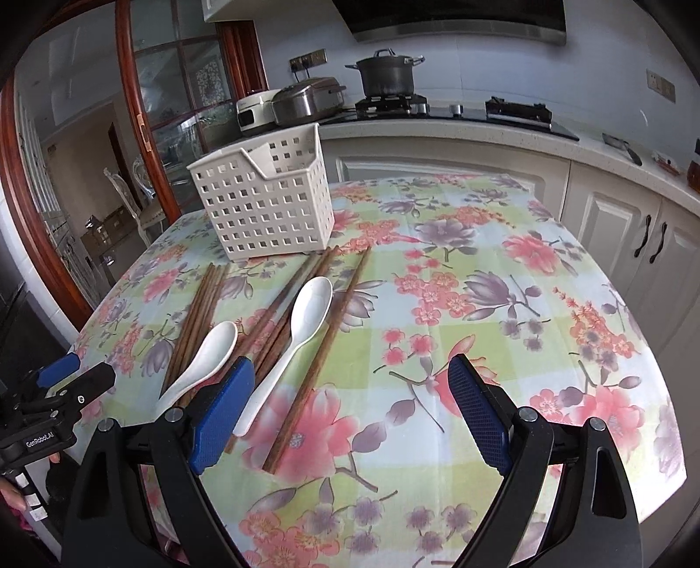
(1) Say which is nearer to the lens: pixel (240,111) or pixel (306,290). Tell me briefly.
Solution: Pixel (306,290), I think.
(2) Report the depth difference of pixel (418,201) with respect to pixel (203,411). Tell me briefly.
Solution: Just about 33.5 centimetres.
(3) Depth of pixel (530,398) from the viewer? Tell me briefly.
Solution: Somewhere near 15.1 centimetres.
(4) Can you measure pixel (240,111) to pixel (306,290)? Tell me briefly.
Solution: ~134.5 centimetres
